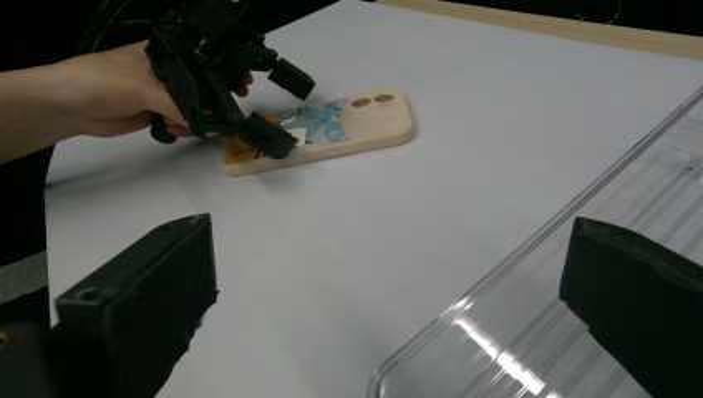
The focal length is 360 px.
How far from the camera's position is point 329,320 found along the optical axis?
19.7 centimetres

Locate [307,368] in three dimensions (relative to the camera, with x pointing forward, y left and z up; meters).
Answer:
(0.181, 0.022, -0.086)

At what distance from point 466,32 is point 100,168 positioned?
42.7cm

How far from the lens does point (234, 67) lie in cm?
30.8

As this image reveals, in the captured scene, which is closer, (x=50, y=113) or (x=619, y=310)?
(x=619, y=310)

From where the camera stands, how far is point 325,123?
319 millimetres

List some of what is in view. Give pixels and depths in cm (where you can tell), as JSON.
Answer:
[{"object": "case", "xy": [357, 125], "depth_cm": 31.1}, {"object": "long clear tray", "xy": [538, 294]}]

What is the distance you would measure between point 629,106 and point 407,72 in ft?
0.64

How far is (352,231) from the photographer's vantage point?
0.783ft

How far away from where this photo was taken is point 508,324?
0.575 feet

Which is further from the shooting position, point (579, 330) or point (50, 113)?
point (50, 113)

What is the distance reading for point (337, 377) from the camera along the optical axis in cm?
17.5

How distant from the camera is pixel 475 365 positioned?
16.5 cm

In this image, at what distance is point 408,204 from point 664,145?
169mm

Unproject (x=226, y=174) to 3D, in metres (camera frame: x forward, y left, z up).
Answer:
(0.313, 0.108, 0.021)

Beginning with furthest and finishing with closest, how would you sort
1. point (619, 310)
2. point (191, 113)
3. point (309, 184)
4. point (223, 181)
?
1. point (223, 181)
2. point (309, 184)
3. point (191, 113)
4. point (619, 310)

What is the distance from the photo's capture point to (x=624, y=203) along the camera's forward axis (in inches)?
8.21

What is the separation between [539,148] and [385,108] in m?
0.13
